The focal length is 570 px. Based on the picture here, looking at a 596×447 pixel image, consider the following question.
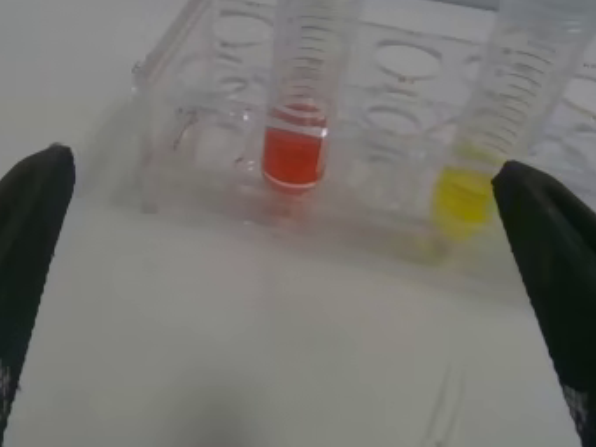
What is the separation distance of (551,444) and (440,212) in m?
0.091

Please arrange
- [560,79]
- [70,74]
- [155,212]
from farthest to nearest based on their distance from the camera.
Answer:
[70,74] > [155,212] > [560,79]

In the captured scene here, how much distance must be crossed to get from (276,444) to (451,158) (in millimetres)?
124

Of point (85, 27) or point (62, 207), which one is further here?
point (85, 27)

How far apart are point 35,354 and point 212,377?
0.068 m

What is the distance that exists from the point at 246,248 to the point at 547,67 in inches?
5.35

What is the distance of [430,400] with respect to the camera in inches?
8.56

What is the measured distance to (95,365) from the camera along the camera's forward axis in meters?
0.209

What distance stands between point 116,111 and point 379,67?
163mm

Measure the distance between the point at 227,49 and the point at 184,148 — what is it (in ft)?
0.340

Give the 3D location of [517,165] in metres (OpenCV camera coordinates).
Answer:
(0.045, -0.012, 0.122)

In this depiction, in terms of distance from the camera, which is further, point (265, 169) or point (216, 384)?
point (265, 169)

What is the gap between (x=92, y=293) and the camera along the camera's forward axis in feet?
0.749

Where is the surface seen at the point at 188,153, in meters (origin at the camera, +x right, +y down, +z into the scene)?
(-0.055, -0.035, 0.280)

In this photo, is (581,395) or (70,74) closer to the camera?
(581,395)

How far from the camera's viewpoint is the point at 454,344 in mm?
234

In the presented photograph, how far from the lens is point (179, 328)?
8.80 inches

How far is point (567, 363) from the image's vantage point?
10.2cm

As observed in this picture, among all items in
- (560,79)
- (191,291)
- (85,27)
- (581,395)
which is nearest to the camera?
(581,395)

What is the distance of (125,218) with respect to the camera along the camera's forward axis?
0.256 m

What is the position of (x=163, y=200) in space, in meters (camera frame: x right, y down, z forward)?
(-0.064, -0.011, 0.265)

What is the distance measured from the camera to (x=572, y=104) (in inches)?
13.99

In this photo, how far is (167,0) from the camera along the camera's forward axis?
1.261ft
